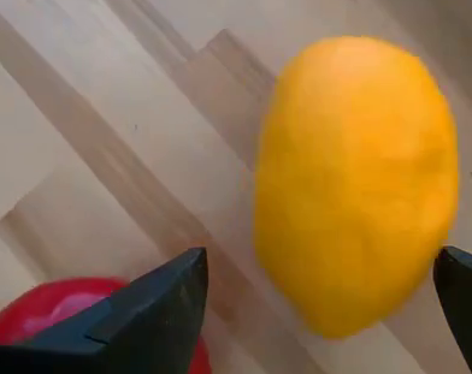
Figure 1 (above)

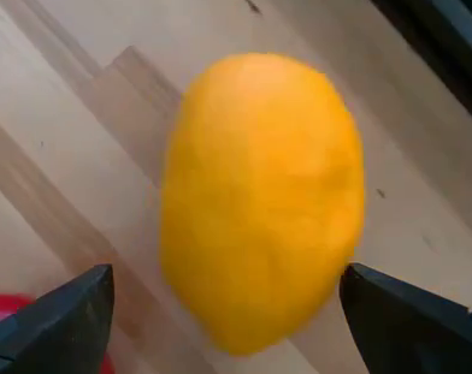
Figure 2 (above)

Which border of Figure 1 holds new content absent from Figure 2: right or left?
Left
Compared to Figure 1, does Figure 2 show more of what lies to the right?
Yes
